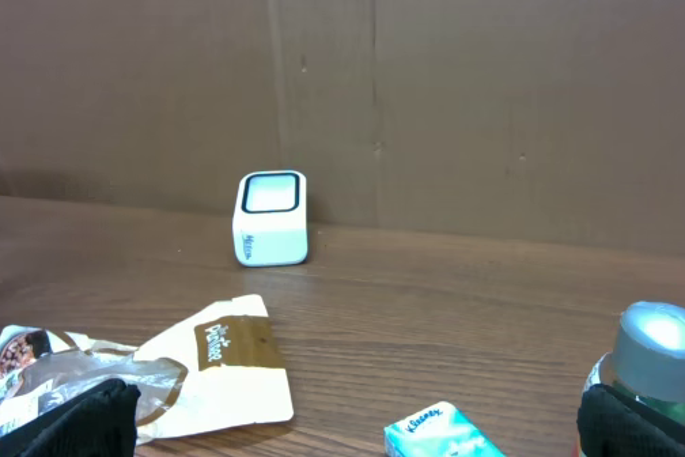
Relative to the jaws, the side-to-side position of the teal packet at (443,454) is 1.8 inches to the right.
According to the wrist camera, the teal packet at (443,454) sits relative to the claw's center line at 6.1 inches down.
The axial distance from the jaws to the teal packet at (443,454) is 4.6 inches.
